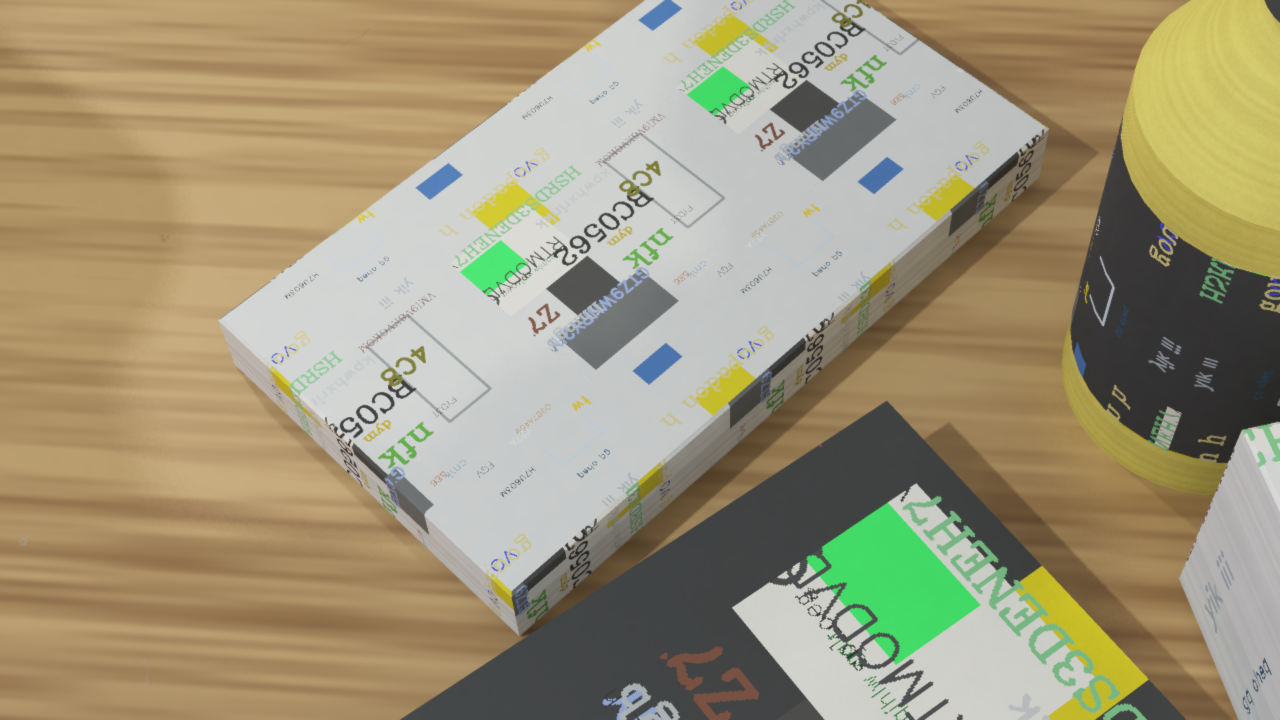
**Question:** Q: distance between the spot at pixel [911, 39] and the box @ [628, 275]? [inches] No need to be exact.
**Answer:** 4 inches

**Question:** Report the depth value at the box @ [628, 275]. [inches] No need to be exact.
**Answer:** 19 inches

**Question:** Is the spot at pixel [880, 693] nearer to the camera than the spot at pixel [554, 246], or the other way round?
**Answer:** the spot at pixel [880, 693]

